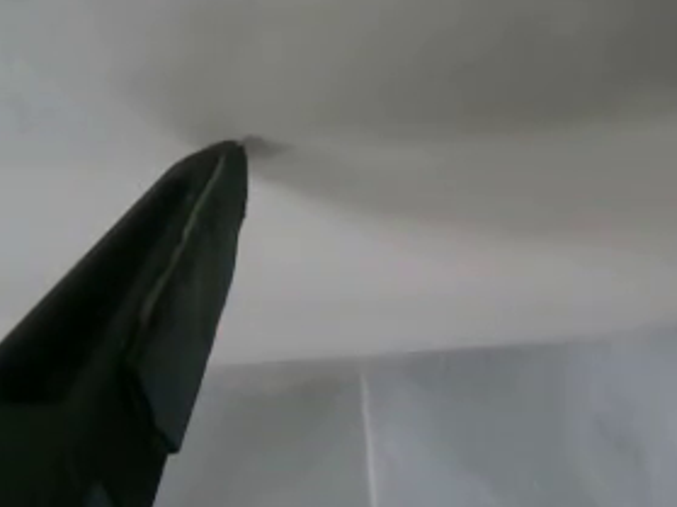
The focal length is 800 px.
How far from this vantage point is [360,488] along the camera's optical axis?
95.1cm

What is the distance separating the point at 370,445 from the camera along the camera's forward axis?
0.97 m

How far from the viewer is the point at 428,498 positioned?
2.962 feet

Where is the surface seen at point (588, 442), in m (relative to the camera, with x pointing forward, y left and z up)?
(0.739, -0.236, -0.180)

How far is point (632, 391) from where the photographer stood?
2.301 ft

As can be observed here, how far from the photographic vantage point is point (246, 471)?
88.3 cm

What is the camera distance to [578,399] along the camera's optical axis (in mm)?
749

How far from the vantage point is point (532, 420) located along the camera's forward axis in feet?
2.61

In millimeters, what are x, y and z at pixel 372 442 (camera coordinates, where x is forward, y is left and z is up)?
(970, -44, -222)

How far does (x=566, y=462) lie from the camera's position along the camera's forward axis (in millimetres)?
757

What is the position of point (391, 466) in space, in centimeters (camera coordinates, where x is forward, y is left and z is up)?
(95.2, -6.6, -24.7)

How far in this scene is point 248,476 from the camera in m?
0.88
